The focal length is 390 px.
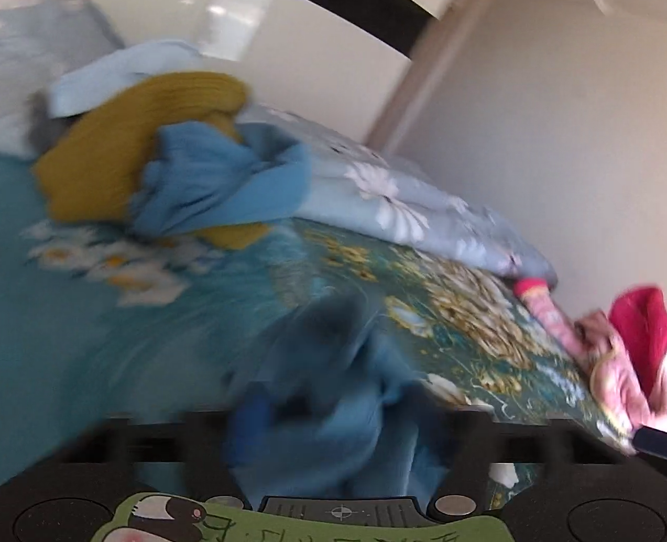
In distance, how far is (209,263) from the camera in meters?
0.39

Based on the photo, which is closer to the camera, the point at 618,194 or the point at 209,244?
the point at 209,244

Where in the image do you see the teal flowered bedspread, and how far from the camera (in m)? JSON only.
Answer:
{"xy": [84, 320], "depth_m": 0.255}

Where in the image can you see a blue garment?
(346, 362)

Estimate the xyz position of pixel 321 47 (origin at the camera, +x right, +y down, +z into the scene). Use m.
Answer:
(-0.062, -1.075, 1.657)

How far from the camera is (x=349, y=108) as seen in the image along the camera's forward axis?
1.91 metres

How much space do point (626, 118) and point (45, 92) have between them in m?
2.65

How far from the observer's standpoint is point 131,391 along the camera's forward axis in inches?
8.92

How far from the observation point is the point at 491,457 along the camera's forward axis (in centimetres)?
7.2

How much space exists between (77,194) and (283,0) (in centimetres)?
159.0

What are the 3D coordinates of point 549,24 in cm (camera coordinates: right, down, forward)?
(163.1, -194.1, 223.4)

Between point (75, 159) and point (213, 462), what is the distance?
40.6 cm

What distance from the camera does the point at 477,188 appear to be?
2.74 metres

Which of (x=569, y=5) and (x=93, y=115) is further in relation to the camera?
(x=569, y=5)

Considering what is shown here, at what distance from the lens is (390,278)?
56.5cm

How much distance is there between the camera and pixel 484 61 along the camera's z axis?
2.80 meters

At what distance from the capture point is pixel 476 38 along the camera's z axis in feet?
9.48

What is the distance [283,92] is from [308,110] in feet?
0.54

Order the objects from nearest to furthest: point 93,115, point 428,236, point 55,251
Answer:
point 55,251, point 93,115, point 428,236
